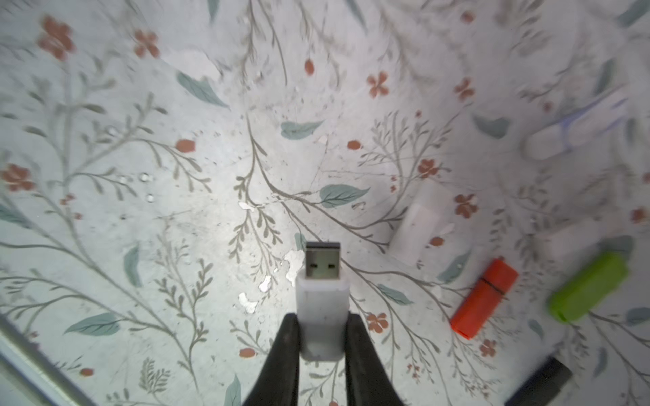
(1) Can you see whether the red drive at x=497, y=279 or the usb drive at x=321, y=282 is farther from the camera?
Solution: Comparing the usb drive at x=321, y=282 and the red drive at x=497, y=279, the more distant object is the red drive.
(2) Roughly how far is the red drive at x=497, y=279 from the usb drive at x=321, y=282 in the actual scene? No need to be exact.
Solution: As the crow flies, the red drive at x=497, y=279 to the usb drive at x=321, y=282 is 14 cm.
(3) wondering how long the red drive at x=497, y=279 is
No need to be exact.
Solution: The physical length of the red drive at x=497, y=279 comes to roughly 5 cm.
